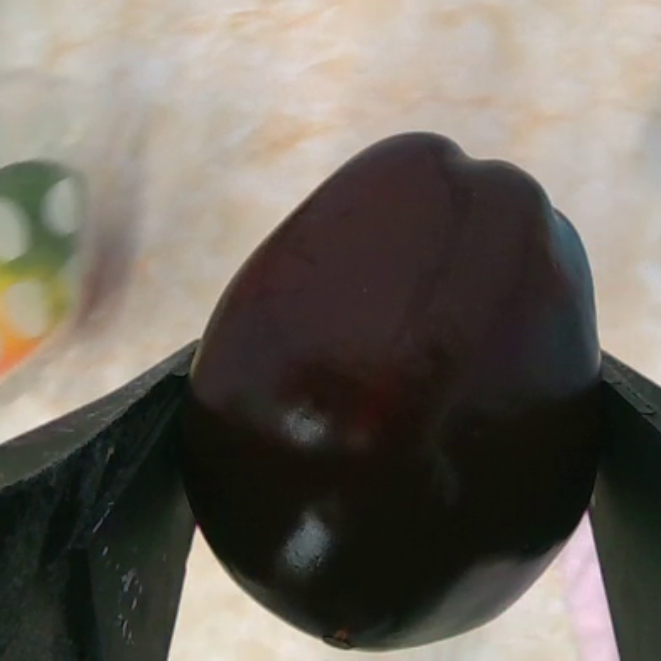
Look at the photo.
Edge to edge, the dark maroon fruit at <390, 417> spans 7 cm.
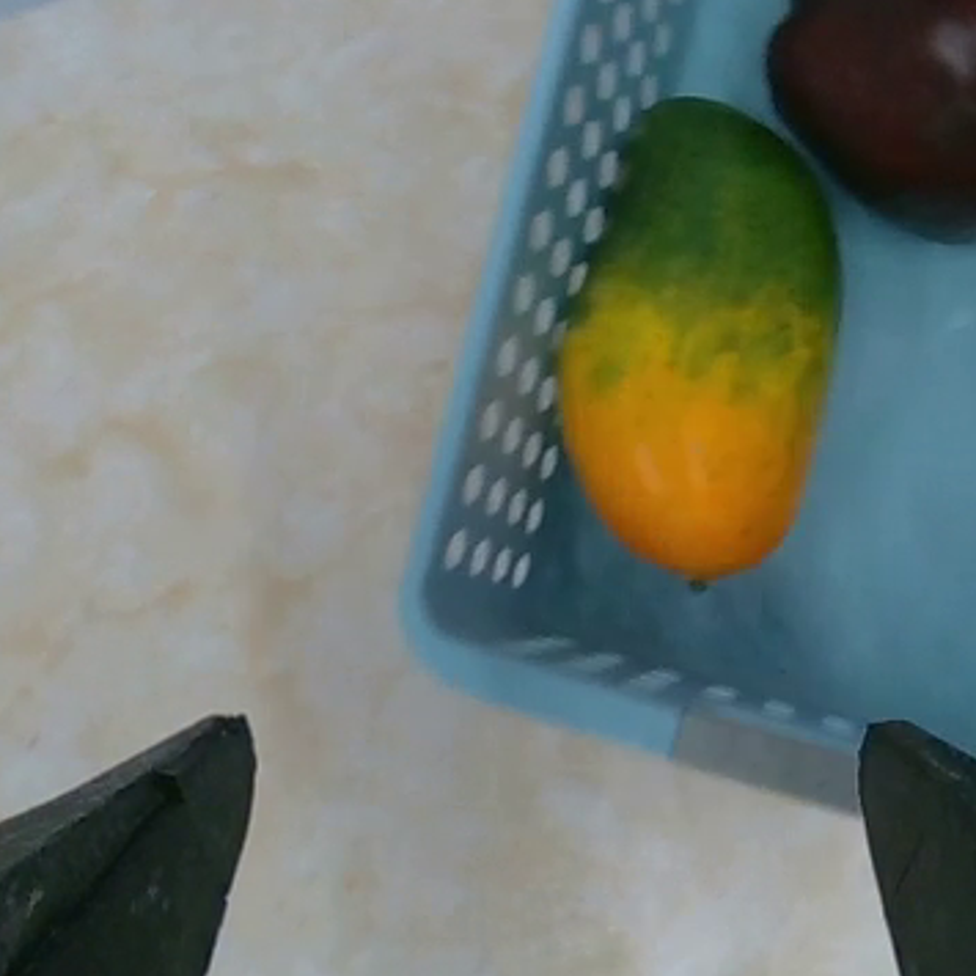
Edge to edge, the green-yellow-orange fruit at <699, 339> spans 6 cm.
